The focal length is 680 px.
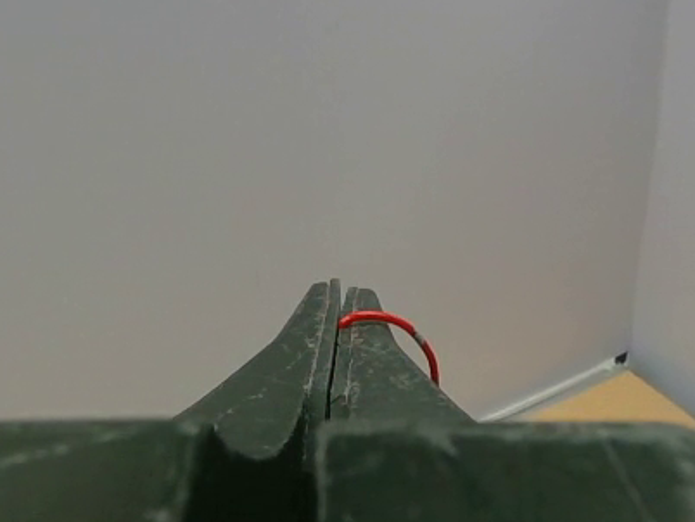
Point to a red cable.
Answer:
[382,315]

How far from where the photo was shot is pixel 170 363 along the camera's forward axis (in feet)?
2.267

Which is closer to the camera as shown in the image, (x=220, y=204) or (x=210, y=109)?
(x=210, y=109)

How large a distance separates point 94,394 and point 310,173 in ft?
0.985

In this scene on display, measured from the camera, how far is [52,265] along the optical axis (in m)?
0.592

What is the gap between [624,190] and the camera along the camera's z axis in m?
0.863

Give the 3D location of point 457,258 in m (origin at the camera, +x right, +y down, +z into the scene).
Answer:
(0.129, -0.004, 0.789)

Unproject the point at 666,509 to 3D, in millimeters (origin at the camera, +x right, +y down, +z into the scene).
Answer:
(15, 12, 31)

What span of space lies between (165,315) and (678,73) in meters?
0.649

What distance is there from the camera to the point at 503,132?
733mm

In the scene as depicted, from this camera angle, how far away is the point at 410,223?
0.737m

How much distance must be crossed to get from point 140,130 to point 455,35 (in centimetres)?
31.3

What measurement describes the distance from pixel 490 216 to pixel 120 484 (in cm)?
77.2

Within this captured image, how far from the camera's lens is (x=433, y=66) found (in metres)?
0.658

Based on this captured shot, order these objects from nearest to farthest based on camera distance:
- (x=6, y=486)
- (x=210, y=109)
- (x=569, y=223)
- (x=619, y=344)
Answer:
(x=6, y=486), (x=210, y=109), (x=569, y=223), (x=619, y=344)

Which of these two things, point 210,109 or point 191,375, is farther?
point 191,375

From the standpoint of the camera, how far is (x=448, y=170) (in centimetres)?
72.6

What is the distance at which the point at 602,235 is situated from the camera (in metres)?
0.882
